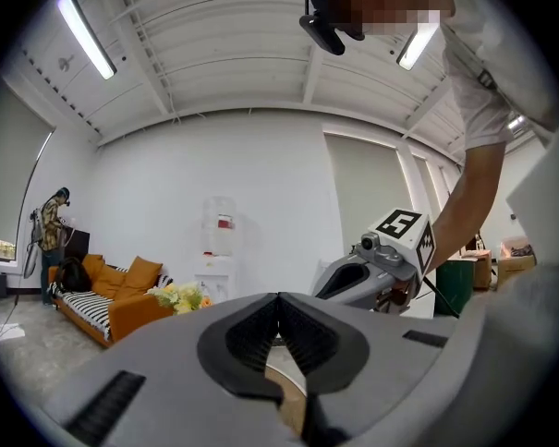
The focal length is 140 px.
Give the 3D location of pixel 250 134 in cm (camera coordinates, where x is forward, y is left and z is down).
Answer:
(151.2, 34.7, -109.4)

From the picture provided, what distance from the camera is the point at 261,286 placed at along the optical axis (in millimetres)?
1174

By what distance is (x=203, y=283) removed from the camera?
2.789ft

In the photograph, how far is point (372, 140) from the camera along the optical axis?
1.85 metres

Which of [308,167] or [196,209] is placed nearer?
[196,209]

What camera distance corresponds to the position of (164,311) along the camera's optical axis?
877mm

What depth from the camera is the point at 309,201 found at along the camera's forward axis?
137.5cm

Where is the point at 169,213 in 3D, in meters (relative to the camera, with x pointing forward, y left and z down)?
(1.237, 1.156, -0.100)

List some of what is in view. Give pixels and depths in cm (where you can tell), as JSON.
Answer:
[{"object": "white wall", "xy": [276, 189], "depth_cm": 137.6}, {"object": "water dispenser", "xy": [219, 240]}, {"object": "orange sofa", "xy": [120, 305]}]

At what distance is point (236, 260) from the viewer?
117.1 cm

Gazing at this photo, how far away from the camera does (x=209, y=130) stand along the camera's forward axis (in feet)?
4.91

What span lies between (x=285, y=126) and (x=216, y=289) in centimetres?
191.4

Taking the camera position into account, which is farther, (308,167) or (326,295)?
(308,167)

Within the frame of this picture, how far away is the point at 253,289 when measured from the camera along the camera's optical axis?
1.16m

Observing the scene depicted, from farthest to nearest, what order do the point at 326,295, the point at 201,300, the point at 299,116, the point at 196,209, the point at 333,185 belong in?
the point at 299,116 → the point at 333,185 → the point at 196,209 → the point at 201,300 → the point at 326,295

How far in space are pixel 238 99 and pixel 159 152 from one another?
1.29m

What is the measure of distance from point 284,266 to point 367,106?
2523 millimetres

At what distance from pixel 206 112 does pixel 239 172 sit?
1275 mm
